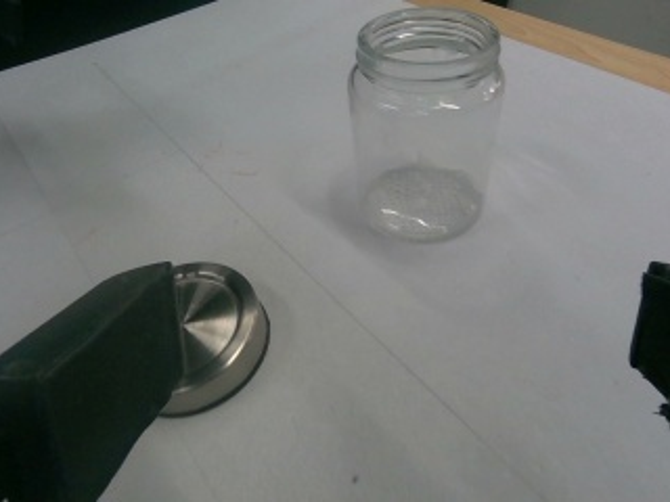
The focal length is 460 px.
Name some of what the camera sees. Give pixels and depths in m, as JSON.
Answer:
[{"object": "jar", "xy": [426, 124], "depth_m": 0.209}, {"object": "lid", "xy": [208, 333], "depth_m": 0.209}]

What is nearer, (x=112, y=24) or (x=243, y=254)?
(x=243, y=254)

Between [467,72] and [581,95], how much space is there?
0.663 feet

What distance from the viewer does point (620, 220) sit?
0.25 metres

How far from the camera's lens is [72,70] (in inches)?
17.30

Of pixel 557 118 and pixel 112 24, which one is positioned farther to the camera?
pixel 112 24

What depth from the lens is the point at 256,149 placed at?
0.33 meters

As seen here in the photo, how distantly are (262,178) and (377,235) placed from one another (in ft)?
0.31

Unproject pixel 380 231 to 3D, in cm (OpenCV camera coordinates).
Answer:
(2.6, -1.1, 26.2)

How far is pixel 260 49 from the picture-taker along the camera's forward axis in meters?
0.44

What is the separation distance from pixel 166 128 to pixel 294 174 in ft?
0.40

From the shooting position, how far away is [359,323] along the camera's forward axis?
224 mm

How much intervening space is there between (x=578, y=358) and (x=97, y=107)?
0.40m

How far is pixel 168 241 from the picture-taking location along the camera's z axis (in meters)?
0.28

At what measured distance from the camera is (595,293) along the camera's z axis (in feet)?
0.72

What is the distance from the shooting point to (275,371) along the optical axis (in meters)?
0.21

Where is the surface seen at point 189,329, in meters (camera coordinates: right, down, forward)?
(-0.066, 0.036, 0.213)

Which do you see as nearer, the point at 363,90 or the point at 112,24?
the point at 363,90
